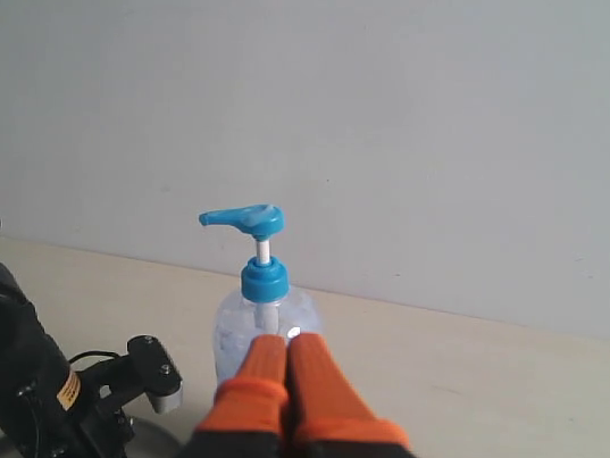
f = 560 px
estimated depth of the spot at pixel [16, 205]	89.9 centimeters
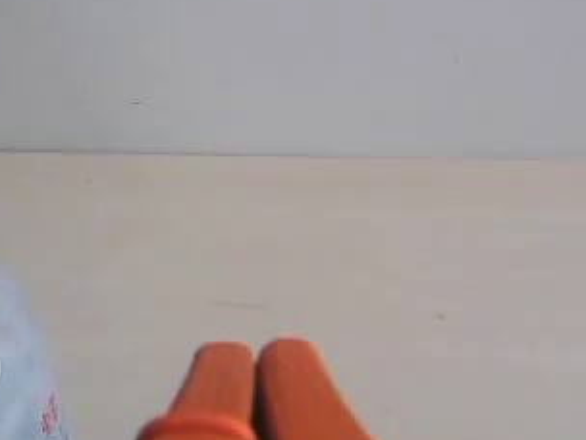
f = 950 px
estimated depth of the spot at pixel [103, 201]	64.3 centimeters
